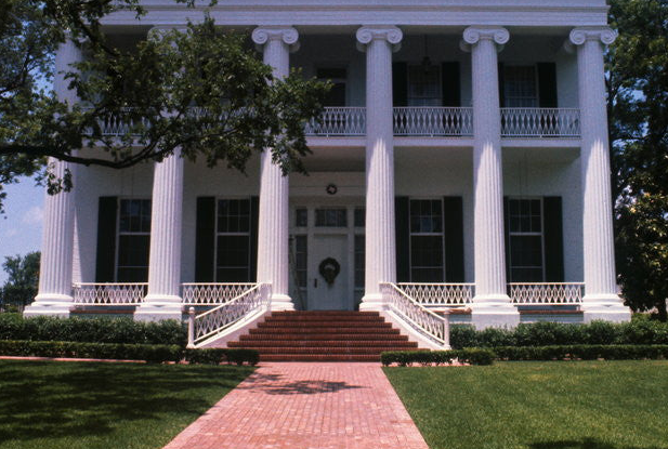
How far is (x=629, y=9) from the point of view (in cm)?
2344

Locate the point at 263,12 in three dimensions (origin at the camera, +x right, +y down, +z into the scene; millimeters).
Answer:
(-1797, -5419, 19155)

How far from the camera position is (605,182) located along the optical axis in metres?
18.5

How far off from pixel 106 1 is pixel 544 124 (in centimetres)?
1286

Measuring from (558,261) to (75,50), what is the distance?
13.7 m

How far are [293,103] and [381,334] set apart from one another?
650 centimetres

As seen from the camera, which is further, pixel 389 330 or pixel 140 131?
pixel 389 330

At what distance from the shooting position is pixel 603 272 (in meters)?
18.3

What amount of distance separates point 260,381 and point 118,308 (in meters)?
7.59

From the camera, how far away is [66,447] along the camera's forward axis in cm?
754

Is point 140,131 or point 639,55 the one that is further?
point 639,55

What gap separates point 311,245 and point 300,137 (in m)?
8.61

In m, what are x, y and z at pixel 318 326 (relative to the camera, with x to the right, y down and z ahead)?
(-0.33, 2.28, 17.39)

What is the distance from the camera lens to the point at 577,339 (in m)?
17.0

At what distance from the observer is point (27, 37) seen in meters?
19.9

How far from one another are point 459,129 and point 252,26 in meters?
6.09

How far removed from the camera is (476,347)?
16.0 m

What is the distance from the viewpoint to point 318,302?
68.6 feet

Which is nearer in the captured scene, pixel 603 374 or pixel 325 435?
pixel 325 435

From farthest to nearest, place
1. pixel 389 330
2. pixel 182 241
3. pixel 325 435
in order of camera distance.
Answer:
1. pixel 182 241
2. pixel 389 330
3. pixel 325 435

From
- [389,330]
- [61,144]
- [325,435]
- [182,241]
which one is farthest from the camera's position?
[182,241]

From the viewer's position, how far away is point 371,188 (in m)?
18.6

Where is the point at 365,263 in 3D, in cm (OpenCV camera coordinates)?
(81, 98, 1949)
